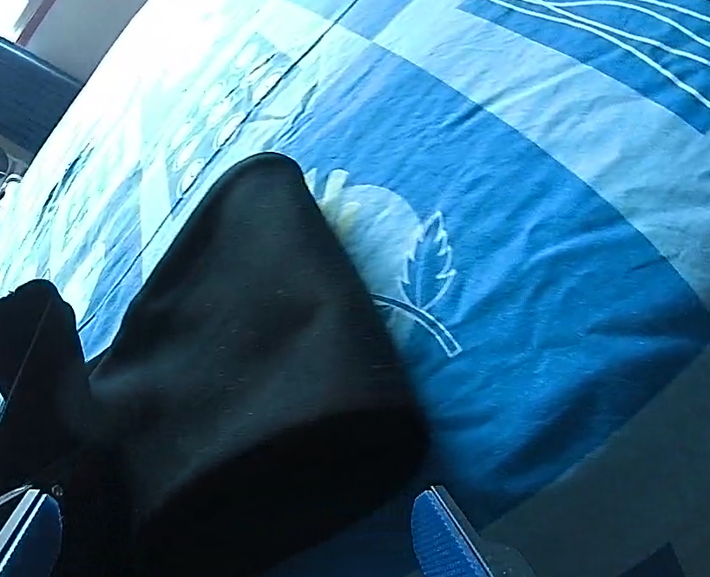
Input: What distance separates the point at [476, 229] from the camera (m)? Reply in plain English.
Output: The z-distance from the camera to the point at [476, 229] is 0.177 metres.
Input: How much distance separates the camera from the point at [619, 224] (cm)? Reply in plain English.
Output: In camera coordinates, the point at [619, 224] has a depth of 14.1 centimetres.
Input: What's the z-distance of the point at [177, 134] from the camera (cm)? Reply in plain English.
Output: The point at [177, 134] lies at roughly 45.8 centimetres from the camera.
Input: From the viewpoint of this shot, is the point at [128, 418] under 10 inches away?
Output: Yes
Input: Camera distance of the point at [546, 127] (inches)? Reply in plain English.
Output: Looking through the camera, the point at [546, 127] is about 6.9 inches away.
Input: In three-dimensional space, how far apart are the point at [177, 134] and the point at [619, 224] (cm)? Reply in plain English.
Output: The point at [619, 224] lies at a distance from the point at [177, 134] of about 41.3 centimetres.
